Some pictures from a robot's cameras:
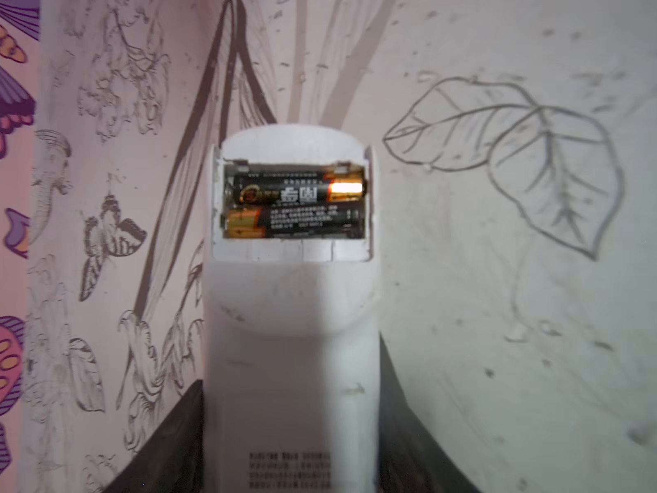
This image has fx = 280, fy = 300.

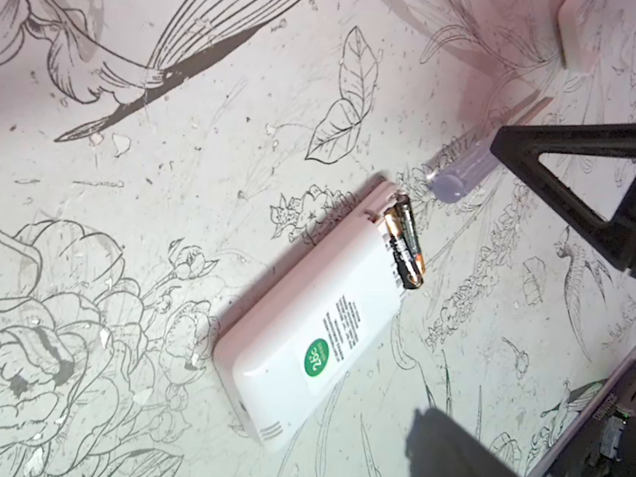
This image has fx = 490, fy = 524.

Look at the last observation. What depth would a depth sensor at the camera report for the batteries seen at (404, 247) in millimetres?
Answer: 272 mm
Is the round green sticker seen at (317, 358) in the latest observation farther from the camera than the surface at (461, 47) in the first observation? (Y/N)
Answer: Y
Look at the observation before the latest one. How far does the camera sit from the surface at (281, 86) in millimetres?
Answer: 124 mm
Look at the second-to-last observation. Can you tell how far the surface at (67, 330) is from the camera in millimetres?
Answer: 200 mm
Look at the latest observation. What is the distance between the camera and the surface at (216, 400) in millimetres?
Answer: 220 mm
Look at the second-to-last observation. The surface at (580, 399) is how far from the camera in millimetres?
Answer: 82 mm
